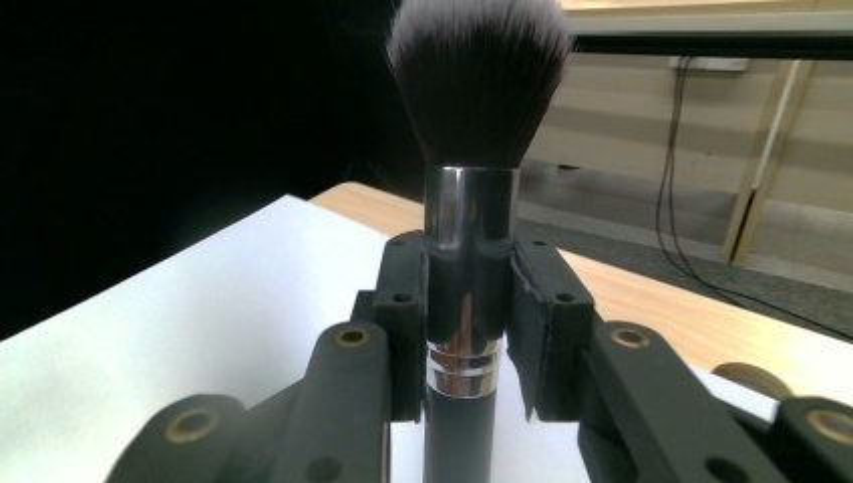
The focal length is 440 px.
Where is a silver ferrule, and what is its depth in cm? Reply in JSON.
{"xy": [469, 196], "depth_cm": 7.4}
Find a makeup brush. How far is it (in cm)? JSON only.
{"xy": [477, 51], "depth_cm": 6.7}
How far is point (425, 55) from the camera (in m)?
0.069
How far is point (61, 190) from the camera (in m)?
0.870
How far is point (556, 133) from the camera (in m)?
1.492
